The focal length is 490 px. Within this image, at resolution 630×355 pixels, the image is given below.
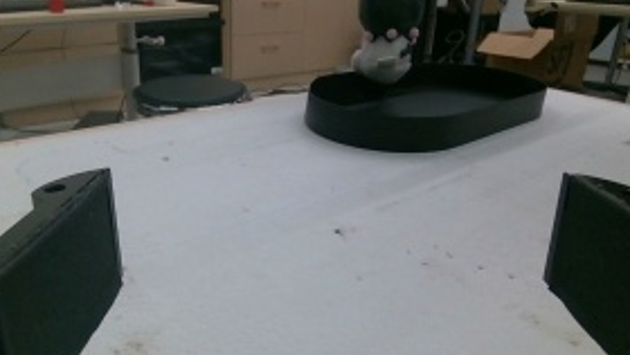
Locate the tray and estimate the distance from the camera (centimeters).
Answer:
(424, 117), 38.9 centimeters

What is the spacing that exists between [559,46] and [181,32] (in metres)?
1.965

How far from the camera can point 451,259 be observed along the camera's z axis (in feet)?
0.834

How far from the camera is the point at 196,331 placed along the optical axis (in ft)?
0.630

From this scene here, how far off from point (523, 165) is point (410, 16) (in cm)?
18.1

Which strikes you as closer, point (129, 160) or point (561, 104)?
point (129, 160)

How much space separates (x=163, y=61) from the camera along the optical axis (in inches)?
100.60

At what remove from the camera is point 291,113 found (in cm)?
48.6

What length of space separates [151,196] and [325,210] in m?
0.108

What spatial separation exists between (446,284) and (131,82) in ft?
6.436

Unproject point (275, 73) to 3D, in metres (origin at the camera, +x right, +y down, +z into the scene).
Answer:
(-0.261, -0.683, 3.167)

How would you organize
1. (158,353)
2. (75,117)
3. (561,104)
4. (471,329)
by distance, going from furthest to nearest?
(75,117)
(561,104)
(471,329)
(158,353)

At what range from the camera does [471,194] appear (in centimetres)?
33.0

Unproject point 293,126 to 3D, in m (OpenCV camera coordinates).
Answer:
(-0.020, -0.046, 0.445)

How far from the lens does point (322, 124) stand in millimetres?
418

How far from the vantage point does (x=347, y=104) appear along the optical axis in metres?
0.520

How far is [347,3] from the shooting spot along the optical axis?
3.383 m

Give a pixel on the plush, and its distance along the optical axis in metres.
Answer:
[390,5], 0.464 metres

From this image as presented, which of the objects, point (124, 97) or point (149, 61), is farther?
point (149, 61)
